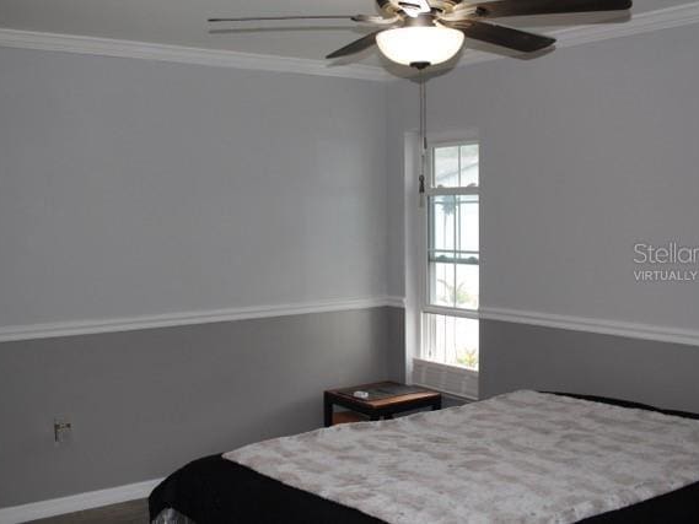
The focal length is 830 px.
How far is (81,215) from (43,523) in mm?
1590

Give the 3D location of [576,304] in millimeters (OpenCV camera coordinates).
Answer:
(1180, 223, 4304)

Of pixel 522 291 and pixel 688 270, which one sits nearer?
pixel 688 270

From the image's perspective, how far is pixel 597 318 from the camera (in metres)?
4.20

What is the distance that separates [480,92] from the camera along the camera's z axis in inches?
188

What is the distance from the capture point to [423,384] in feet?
17.5

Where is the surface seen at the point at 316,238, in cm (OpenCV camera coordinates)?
(-21, -15, 522)

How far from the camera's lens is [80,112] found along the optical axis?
4391 mm

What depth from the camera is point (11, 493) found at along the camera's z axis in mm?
4242

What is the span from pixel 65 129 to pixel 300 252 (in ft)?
5.11

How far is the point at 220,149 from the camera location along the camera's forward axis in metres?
4.84

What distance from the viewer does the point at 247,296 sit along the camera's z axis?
497 centimetres

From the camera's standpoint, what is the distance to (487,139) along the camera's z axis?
4.76 metres

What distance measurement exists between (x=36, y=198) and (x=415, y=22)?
2521mm

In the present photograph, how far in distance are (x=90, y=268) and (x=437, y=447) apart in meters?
2.22

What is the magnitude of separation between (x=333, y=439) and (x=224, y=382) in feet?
5.57

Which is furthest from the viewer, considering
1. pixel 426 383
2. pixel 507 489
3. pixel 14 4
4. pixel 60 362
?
pixel 426 383

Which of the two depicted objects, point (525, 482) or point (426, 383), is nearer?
point (525, 482)

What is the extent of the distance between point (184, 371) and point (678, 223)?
2.75 m

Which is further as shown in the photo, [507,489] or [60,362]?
[60,362]

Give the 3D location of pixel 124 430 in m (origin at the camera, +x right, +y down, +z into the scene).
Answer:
(-1.23, 0.92, 4.56)

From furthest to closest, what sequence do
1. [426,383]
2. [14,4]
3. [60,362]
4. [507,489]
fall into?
[426,383], [60,362], [14,4], [507,489]

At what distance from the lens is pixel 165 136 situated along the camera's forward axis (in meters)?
4.65
